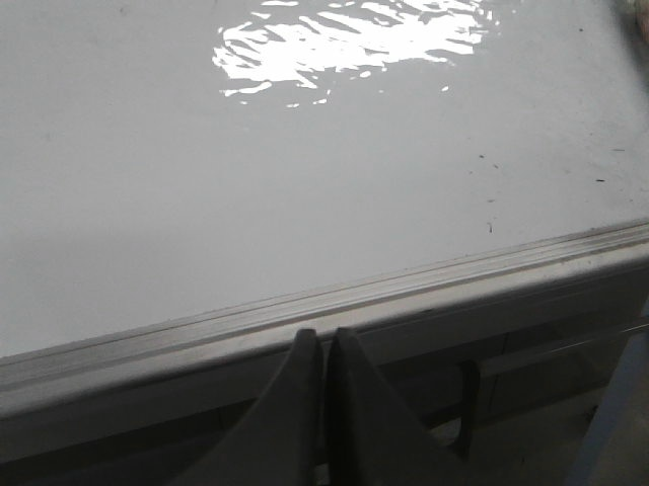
In this image, the depth of the surface at [573, 273] is roughly 21.7 cm.
In this image, the depth of the surface at [560, 146] is roughly 23.2 cm.
In this image, the depth of the surface at [47, 209] is roughly 18.6 cm.
In this image, the depth of the surface at [336, 75] is roughly 21.7 cm.
In this image, the depth of the surface at [255, 182] is roughly 20.2 cm.
In this image, the depth of the surface at [606, 159] is roughly 23.5 cm.
The surface at [472, 220] sits 21.7 cm from the camera.
